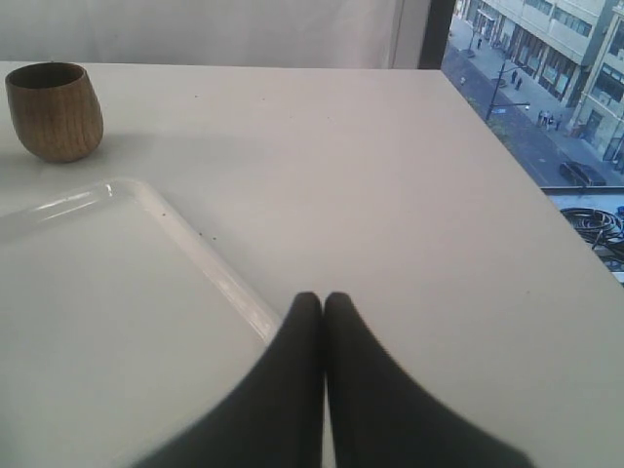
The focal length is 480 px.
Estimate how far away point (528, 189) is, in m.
0.457
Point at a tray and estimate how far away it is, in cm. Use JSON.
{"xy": [131, 329], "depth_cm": 30.0}
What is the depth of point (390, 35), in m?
0.756
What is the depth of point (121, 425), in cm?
25.0
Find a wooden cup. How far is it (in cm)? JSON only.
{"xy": [53, 99], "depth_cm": 41.5}
